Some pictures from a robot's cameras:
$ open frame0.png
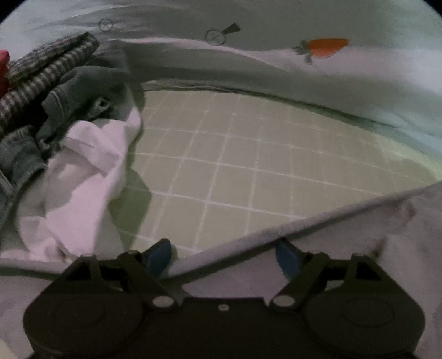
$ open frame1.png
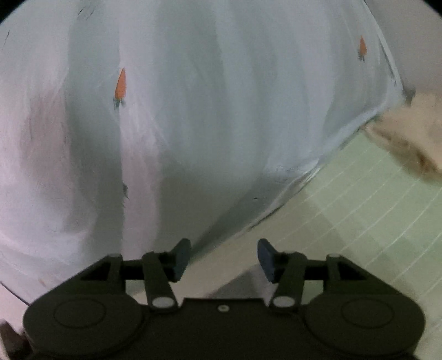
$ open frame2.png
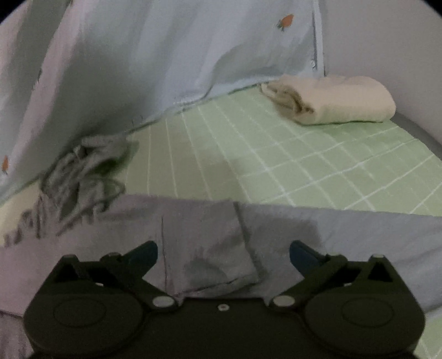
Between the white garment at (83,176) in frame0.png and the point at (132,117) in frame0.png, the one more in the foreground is the white garment at (83,176) in frame0.png.
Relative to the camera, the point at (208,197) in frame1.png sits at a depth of 405 mm.
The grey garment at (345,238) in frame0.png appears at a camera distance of 137 mm.
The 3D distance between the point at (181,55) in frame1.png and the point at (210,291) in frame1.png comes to 429 mm.
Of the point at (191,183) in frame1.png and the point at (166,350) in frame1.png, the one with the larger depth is the point at (191,183) in frame1.png.
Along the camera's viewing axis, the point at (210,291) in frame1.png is 374 mm out.
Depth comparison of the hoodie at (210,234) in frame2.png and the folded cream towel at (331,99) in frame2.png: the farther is the folded cream towel.
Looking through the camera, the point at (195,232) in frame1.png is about 442 mm away.
